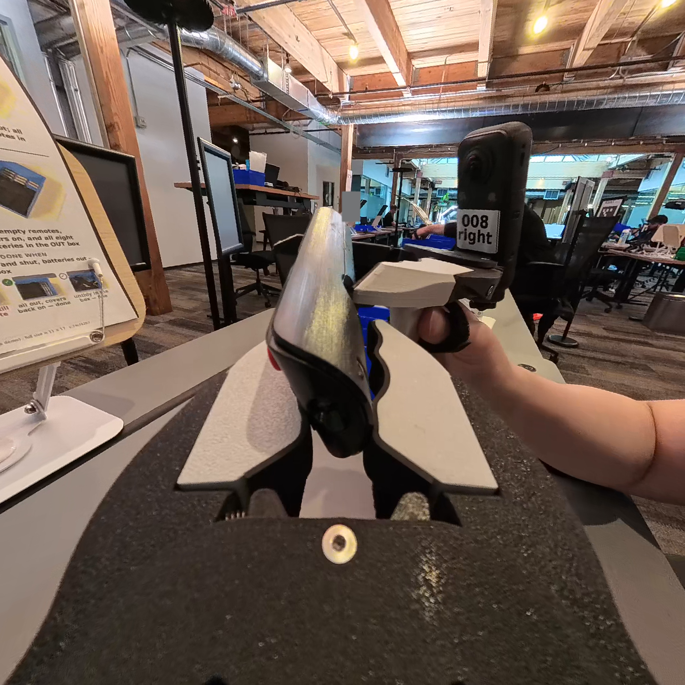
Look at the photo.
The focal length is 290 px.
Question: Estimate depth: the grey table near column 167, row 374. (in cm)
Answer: 50.7

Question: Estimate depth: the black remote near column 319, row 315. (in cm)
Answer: 8.2

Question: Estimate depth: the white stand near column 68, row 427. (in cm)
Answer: 37.0

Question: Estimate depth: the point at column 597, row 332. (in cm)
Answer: 301.8

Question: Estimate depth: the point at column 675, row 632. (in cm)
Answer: 21.5

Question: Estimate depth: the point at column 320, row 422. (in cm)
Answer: 7.7

